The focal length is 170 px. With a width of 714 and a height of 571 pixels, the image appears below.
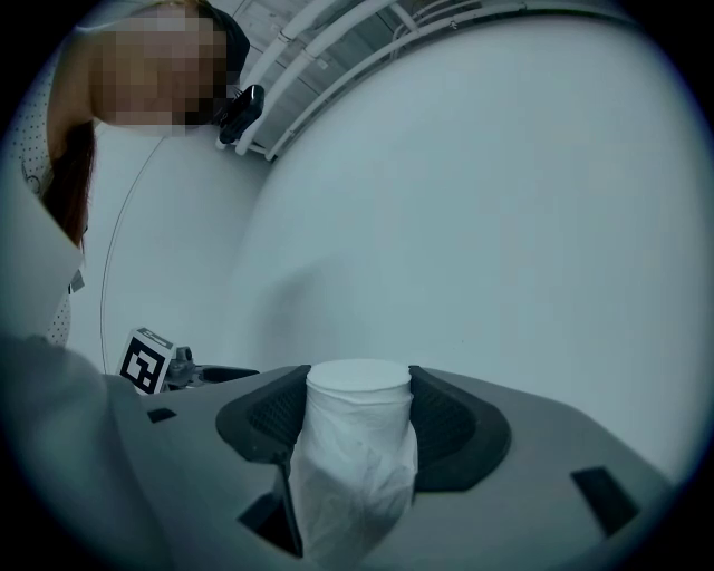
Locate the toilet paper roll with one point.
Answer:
[358,446]

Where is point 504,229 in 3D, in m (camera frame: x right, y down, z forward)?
(0.133, -0.050, 0.120)

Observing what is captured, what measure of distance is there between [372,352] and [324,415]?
0.386 ft

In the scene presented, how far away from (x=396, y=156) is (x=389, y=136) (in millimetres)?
80

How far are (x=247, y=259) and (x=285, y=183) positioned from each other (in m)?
0.387

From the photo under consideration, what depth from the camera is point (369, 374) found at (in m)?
0.086

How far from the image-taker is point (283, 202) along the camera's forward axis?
547 mm

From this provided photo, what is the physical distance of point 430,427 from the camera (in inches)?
2.47

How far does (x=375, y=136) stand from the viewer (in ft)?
0.958

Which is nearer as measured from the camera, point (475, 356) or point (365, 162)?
point (475, 356)

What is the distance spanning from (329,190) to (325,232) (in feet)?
0.390

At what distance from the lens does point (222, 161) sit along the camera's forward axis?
909 millimetres

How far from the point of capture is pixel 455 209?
15.5 cm

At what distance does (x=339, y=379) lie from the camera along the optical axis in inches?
3.12

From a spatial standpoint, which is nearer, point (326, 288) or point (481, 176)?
point (481, 176)

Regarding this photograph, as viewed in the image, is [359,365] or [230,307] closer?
[359,365]

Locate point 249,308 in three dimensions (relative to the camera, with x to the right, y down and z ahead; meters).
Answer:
(-0.362, 0.080, 0.504)

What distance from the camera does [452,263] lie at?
0.148m
